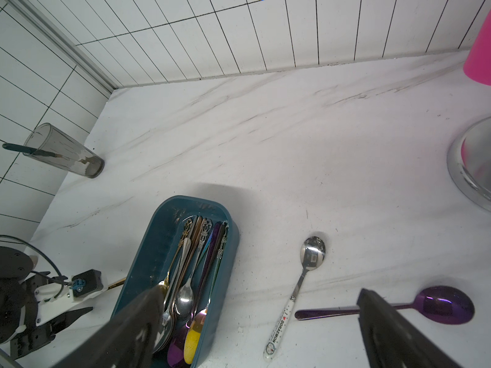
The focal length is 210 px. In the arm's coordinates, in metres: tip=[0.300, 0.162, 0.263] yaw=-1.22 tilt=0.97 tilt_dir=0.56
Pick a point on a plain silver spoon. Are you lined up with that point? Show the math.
Plain silver spoon: at (313, 248)
Spot straight below the gripper: (307, 300)
Error right in the image ≈ 0.016 m
Error up in the image ≈ 0.064 m
Image right, in the arm's axes = (cos(yaw), sin(yaw)) = (cos(-1.22), sin(-1.22)) = (0.344, -0.939)
Image up, in the arm's axes = (-sin(yaw), cos(yaw)) = (0.939, 0.344)
Move = error right × image right + error up × image up = 0.016 × (0.344, -0.939) + 0.064 × (0.939, 0.344) = (0.066, 0.007) m
Target = tip + move = (0.300, 0.162) + (0.066, 0.007) = (0.366, 0.169) m
Length of the move = √(0.066² + 0.007²) = 0.066 m
Lined up (within 0.02 m)? 0.066 ≥ 0.02, so no
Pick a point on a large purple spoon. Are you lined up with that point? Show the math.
Large purple spoon: at (442, 303)
Spot straight below the gripper: (307, 300)
Error right in the image ≈ 0.157 m
Error up in the image ≈ -0.001 m
Image right, in the arm's axes = (cos(yaw), sin(yaw)) = (cos(-1.22), sin(-1.22)) = (0.344, -0.939)
Image up, in the arm's axes = (-sin(yaw), cos(yaw)) = (0.939, 0.344)
Move = error right × image right + error up × image up = 0.157 × (0.344, -0.939) + (-0.001) × (0.939, 0.344) = (0.053, -0.148) m
Target = tip + move = (0.300, 0.162) + (0.053, -0.148) = (0.353, 0.014) m
Length of the move = √(0.053² + (-0.148)²) = 0.157 m
Lined up (within 0.02 m)? 0.157 ≥ 0.02, so no
